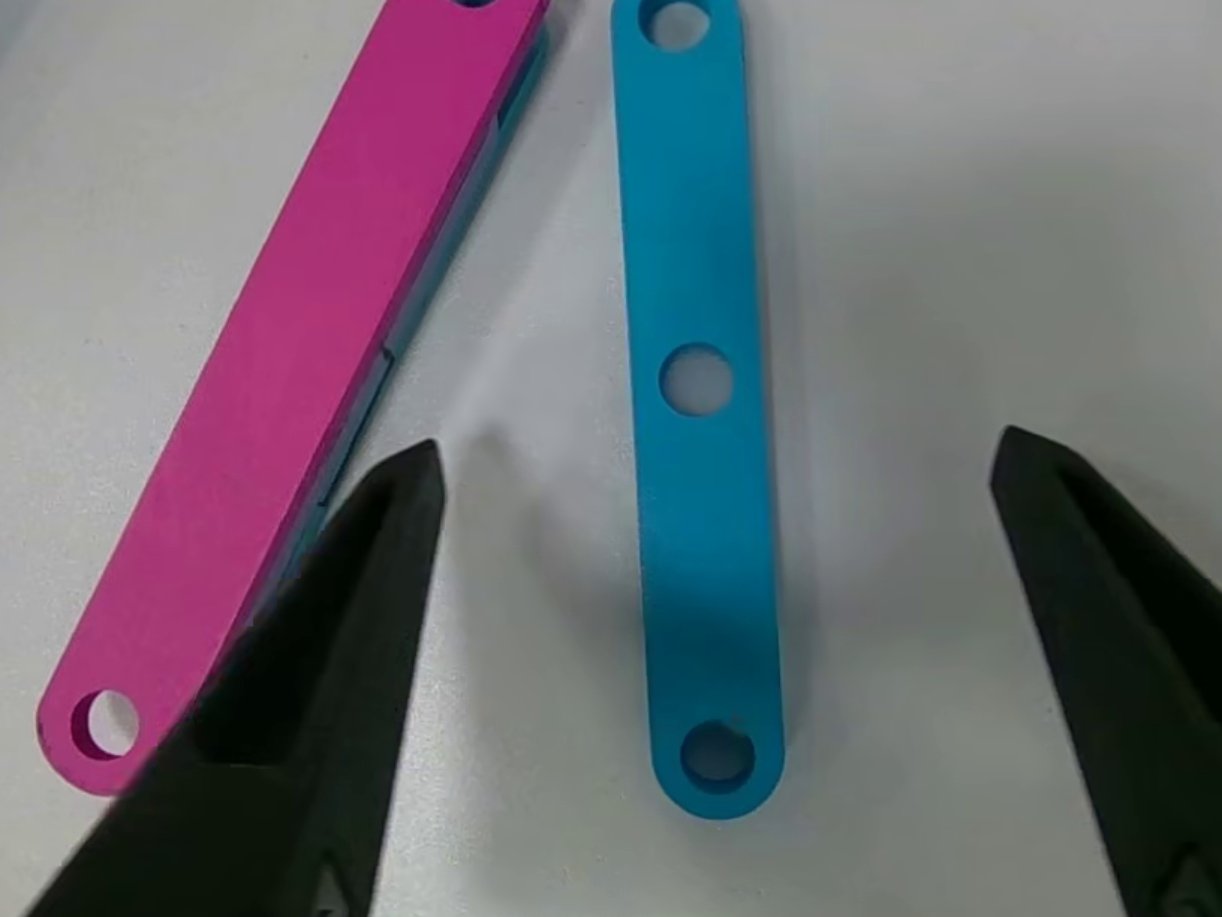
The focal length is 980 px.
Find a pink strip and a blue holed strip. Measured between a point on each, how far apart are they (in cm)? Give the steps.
Pink strip: at (420, 99), depth: about 13.2 cm
Blue holed strip: at (706, 496), depth: about 13.2 cm
Difference across the image: about 6.6 cm
Depth difference = 13.2 - 13.2 = 0.0 cm
Total distance = sqrt(difference across the image^2 + depth difference^2) = sqrt(6.6^2 + 0.0^2) = 6.6 cm
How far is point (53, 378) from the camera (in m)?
0.145
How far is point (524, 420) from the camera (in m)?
0.140
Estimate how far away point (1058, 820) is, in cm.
13.2
